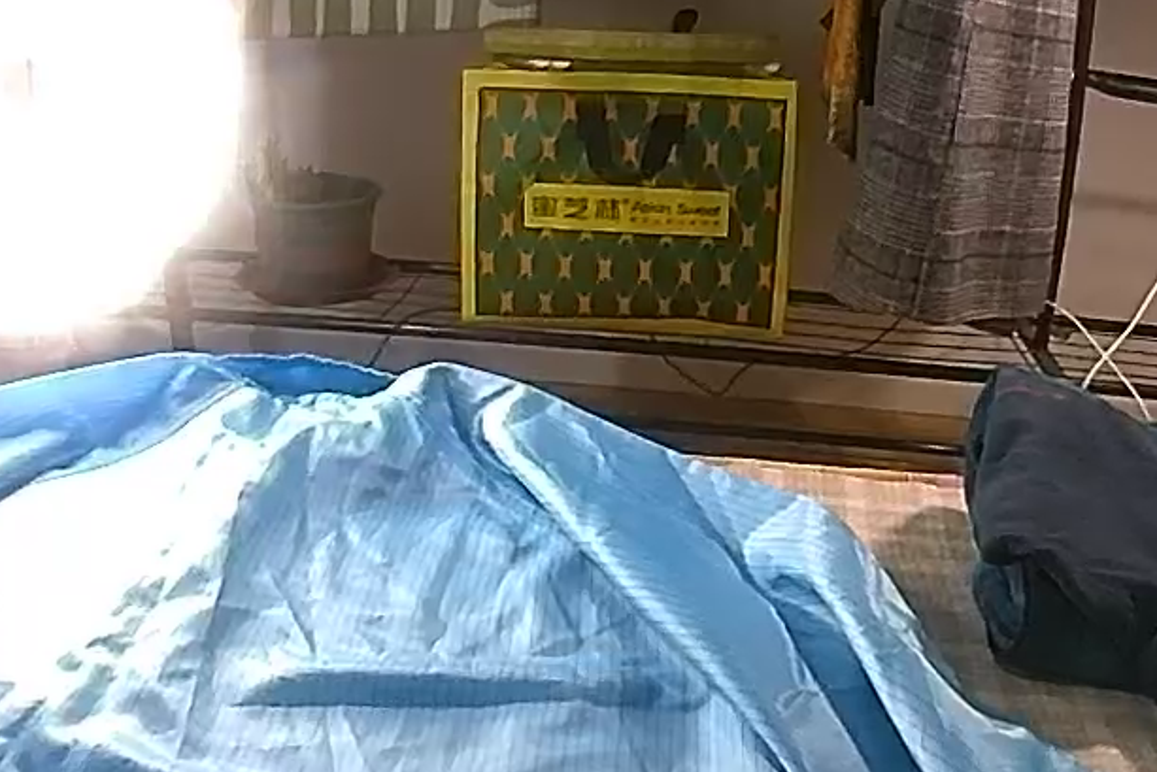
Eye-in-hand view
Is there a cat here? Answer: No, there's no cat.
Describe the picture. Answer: A light blue garment lies spread out in front of a low rack holding a green and yellow patterned box and a potted plant, with a dark folded cloth to the right and bright glare at the upper left.
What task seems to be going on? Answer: It looks like clothes are being laid out and folded.
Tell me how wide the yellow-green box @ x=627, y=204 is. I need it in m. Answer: Approx. 0.345 m
